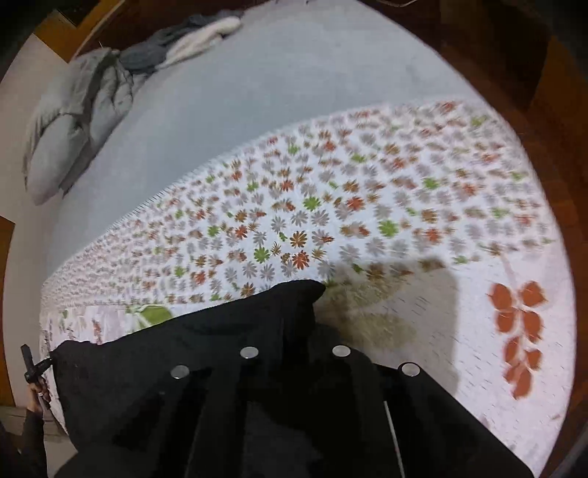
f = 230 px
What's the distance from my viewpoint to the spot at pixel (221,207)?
21.8 cm
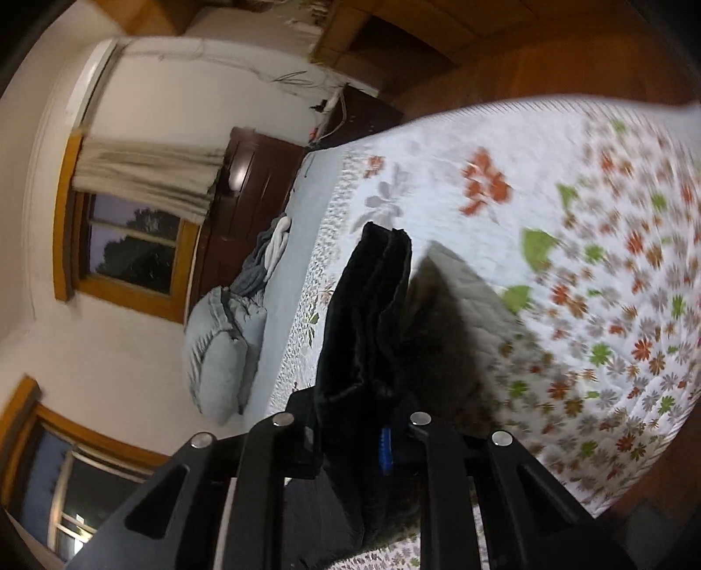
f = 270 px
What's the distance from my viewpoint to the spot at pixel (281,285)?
119.4 cm
